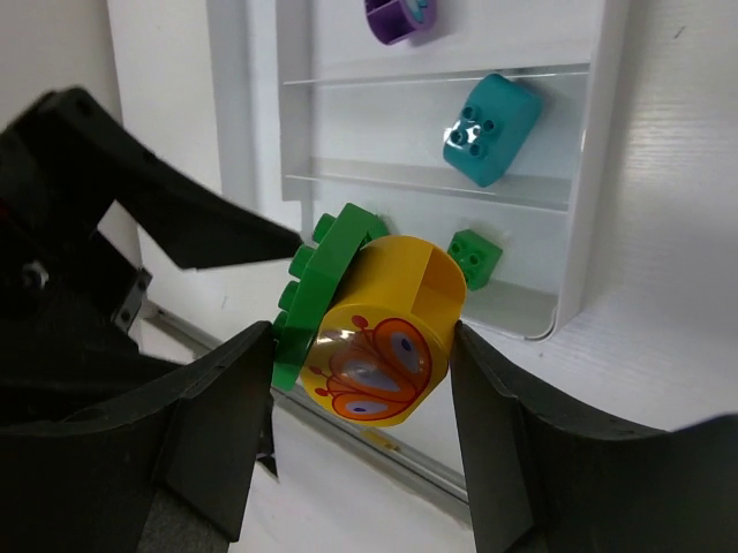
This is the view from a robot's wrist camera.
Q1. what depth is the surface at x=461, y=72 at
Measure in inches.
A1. 12.3 in from the camera.

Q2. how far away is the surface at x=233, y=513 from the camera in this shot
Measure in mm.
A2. Depth: 109 mm.

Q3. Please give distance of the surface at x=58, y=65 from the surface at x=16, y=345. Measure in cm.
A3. About 70.0 cm.

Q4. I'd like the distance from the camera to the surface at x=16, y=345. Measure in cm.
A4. The depth is 14.2 cm.

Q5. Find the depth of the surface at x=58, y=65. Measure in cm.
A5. It's 65.1 cm away.

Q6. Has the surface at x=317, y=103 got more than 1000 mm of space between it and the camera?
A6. Nope.

